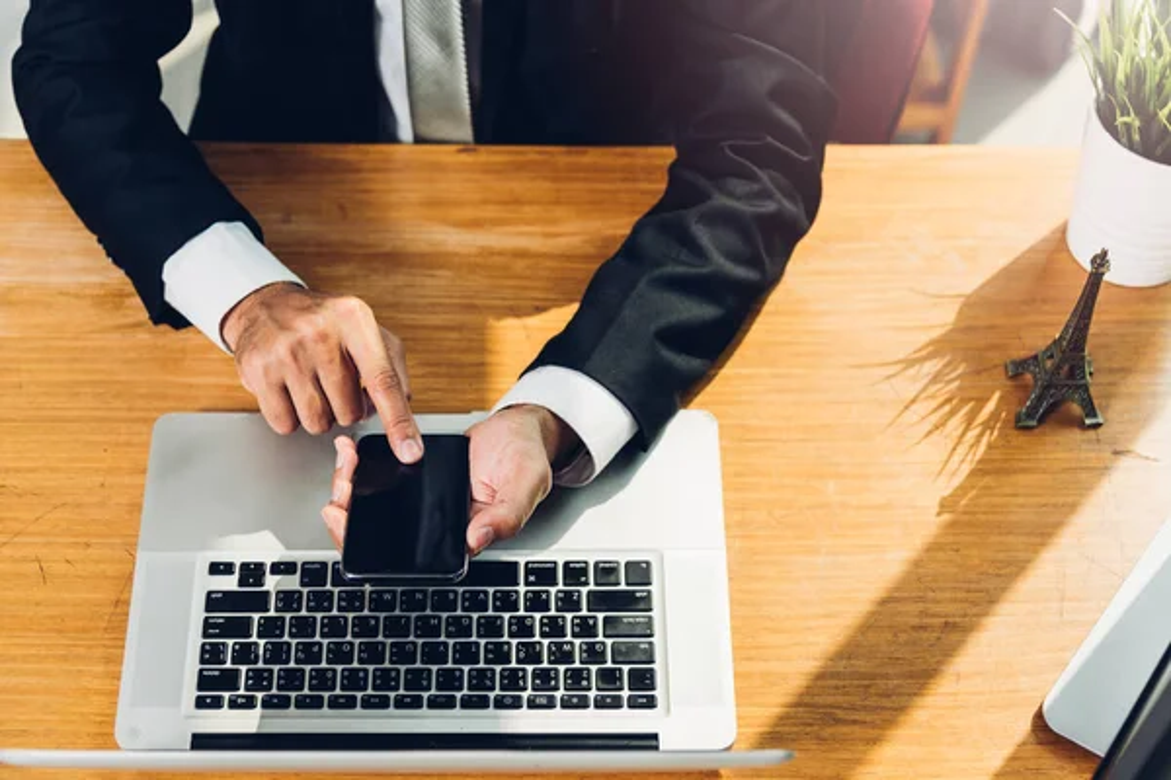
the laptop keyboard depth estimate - 97.1cm
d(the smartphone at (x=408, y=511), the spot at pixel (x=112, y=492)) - 19.3cm
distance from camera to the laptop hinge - 95.0cm
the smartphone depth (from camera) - 98.3cm
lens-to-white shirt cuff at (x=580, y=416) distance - 103.7cm
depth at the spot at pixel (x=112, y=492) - 103.8cm
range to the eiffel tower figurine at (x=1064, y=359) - 104.6cm
